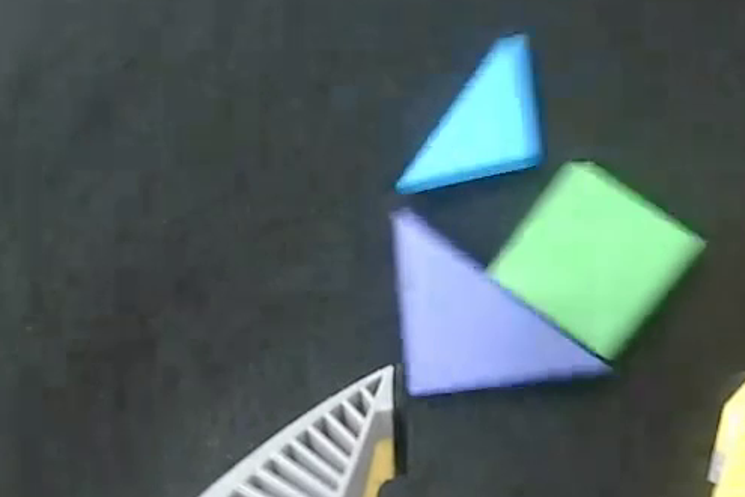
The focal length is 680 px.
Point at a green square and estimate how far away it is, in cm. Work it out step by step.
Pixel: (595, 252)
Opposite edges: (549, 320), (641, 196)
Size in pixels = √((641 - 549)² + (320 - 196)²) = 154 px
True size ≈ 3.6 cm
Depth = focal length · true size / size in pixels = 680 · 3.6 / 154 = 15.9 cm
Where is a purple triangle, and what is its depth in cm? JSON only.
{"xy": [459, 327], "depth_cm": 16.4}
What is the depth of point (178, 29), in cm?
20.9
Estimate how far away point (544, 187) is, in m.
0.176
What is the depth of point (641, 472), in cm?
15.9
